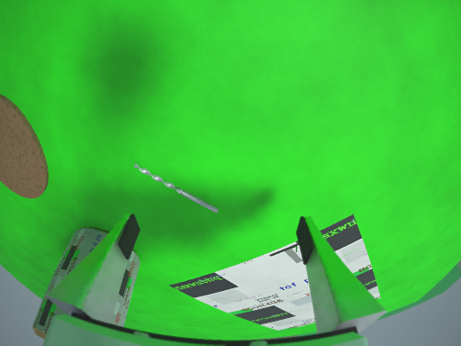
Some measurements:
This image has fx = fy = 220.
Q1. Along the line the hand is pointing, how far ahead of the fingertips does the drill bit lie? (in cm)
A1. approx. 3.0 centimetres

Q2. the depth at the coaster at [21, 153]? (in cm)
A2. approx. 12.1 centimetres

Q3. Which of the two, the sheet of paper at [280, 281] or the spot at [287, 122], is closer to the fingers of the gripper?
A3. the spot at [287, 122]

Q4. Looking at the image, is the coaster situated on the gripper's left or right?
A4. left

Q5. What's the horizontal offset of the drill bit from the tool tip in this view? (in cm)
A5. 2.6 centimetres to the left

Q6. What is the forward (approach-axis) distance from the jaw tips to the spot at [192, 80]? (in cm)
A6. approx. 3.0 centimetres

